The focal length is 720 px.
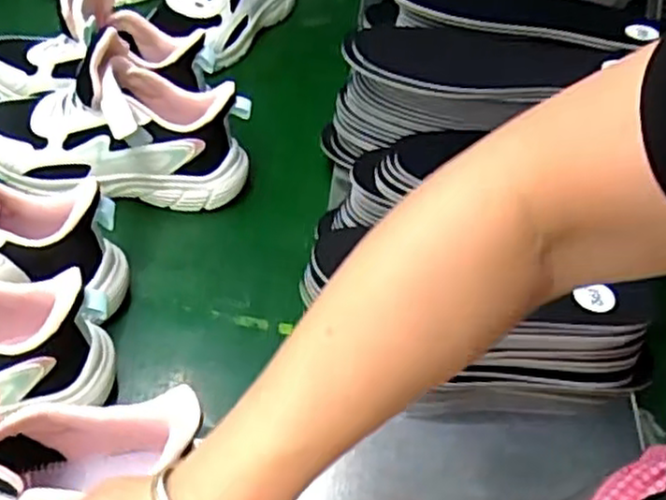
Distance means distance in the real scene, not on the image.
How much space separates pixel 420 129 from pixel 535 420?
259 millimetres

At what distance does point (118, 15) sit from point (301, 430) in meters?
0.534

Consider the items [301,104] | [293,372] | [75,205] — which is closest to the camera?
[293,372]

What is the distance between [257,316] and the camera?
1.927 feet

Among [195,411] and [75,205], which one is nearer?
[195,411]

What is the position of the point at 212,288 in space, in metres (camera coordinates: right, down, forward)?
(-0.102, 0.033, 0.608)

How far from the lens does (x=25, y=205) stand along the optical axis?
1.742 ft

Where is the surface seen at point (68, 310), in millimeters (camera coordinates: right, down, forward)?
(-167, 38, 444)

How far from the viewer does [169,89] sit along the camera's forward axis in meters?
0.645

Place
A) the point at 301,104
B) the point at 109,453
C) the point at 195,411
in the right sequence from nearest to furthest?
the point at 195,411 < the point at 109,453 < the point at 301,104

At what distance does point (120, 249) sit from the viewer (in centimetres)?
59.0

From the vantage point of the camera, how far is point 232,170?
2.152ft

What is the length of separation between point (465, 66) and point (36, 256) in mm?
392

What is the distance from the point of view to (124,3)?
0.926m

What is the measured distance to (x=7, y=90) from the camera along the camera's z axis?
72.3 cm

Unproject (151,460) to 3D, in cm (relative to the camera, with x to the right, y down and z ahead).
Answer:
(-12.1, 13.9, 47.1)

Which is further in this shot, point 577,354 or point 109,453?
point 577,354

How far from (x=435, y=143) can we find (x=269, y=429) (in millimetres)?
363

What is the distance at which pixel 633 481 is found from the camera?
44.8 centimetres

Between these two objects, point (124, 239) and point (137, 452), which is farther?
point (124, 239)

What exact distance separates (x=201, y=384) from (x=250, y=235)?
0.181m

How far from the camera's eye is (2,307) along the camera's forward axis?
475 mm

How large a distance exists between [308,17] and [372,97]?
52.1cm
